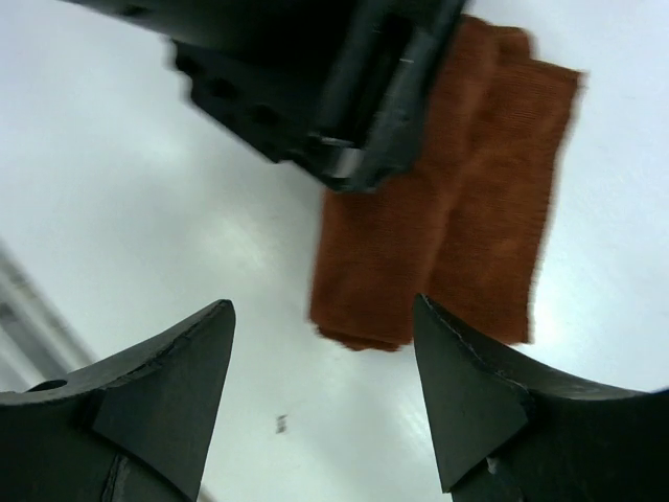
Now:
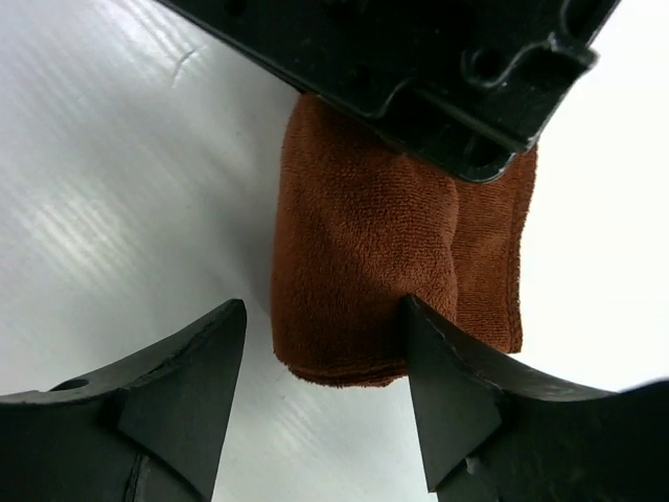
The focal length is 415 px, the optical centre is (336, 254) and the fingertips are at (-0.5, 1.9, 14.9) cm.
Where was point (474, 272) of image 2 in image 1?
[488, 271]
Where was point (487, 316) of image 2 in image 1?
[500, 308]
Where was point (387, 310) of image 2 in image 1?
[398, 303]
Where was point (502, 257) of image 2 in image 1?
[515, 259]
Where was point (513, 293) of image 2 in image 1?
[527, 290]
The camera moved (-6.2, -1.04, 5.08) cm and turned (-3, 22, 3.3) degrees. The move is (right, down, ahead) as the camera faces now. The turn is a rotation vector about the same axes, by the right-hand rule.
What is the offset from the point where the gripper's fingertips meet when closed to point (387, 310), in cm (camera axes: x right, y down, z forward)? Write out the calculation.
Same point in image 1: (398, 303)
Lens distortion: small
Corrected for the turn = (398, 303) rotated by (3, -22, -3.3) degrees = (239, 282)
Parallax in x = 239 - 387 = -148 px
Pixels from centre = 239 - 336 = -97 px
Depth = (focal length * move right - pixels from centre * move ahead) / parallax = (415 * (-6.2) - (-97) * 5.08) / (-148) = (-2573 - (-492.76)) / (-148) = -2080.24 / (-148) = 14.1 cm
Right of the camera = (x - centre x) * depth / focal length = (387 - 336) * 14.1 / 415 = 1.7 cm
Down from the camera = (y - centre y) * depth / focal length = (310 - 254) * 14.1 / 415 = 1.9 cm
From the fingertips = (right, down, depth) - fingertips = (1.7, 1.9, 14.1) - (-0.5, 1.9, 14.9) = (2.2, 0.0, -0.8) cm
Between the fingers? maybe
